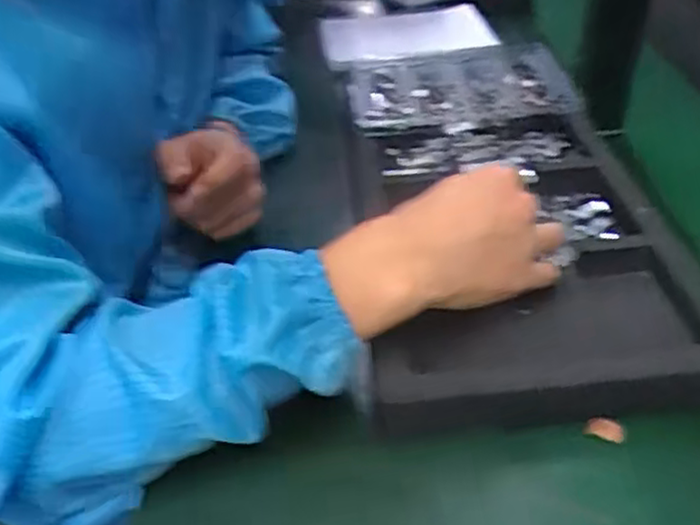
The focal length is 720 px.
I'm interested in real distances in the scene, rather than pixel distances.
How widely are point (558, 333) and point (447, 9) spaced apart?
2.298ft

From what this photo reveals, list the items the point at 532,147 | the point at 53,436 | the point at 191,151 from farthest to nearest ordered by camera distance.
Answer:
the point at 532,147, the point at 191,151, the point at 53,436

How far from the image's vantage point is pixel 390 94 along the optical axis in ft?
2.49

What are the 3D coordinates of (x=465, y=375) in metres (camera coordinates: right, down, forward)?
(0.065, 0.063, 0.401)

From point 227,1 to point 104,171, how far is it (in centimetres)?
28.9

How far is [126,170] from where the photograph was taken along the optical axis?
21.76 inches

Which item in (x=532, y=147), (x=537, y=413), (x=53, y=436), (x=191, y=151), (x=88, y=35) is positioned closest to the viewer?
(x=53, y=436)

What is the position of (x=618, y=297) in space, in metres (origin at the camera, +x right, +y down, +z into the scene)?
(0.180, 0.023, 0.471)

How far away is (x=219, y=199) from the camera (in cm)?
52.5

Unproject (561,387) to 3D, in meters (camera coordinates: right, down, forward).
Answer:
(0.118, 0.070, 0.395)

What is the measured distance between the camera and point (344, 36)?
39.95 inches

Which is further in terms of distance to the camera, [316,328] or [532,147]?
[532,147]

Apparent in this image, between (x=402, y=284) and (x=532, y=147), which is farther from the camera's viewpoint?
(x=532, y=147)

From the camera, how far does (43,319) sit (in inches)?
15.01

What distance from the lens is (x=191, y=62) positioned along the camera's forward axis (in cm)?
59.0

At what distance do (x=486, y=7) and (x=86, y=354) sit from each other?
87.4 centimetres

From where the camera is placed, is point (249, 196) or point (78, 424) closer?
point (78, 424)

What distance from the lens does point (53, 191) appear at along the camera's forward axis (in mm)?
424

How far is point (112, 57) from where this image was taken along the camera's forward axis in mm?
509

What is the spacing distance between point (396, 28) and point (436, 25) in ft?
0.19

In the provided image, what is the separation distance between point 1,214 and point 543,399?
30.3 centimetres

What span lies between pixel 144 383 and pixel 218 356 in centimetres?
4.1

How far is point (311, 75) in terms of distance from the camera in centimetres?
85.1
